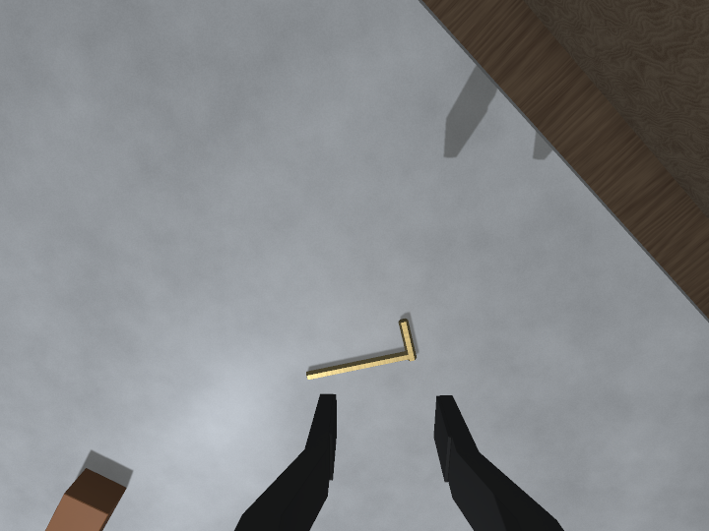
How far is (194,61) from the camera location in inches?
8.96

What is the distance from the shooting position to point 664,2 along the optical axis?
0.587 meters

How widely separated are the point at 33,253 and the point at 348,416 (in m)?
0.224

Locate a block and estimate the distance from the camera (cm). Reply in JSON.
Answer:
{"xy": [87, 503], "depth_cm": 28.7}

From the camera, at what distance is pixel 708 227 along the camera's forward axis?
0.982 metres

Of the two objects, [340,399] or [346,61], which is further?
[340,399]

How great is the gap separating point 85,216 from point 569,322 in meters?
0.302

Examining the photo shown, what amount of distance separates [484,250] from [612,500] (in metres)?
0.210

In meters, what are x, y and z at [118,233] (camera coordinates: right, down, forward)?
(-0.142, -0.019, 0.256)

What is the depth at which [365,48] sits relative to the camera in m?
0.223

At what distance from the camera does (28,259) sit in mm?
263

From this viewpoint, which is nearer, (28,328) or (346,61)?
(346,61)

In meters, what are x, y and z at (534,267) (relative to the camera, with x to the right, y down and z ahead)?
(0.108, 0.001, 0.254)

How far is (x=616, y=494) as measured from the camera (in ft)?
0.980

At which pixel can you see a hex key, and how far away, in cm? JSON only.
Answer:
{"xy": [372, 361], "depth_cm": 27.0}

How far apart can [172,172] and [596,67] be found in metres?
0.908

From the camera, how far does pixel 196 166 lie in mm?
243

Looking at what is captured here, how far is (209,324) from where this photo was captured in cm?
27.1

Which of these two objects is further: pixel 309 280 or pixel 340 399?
pixel 340 399
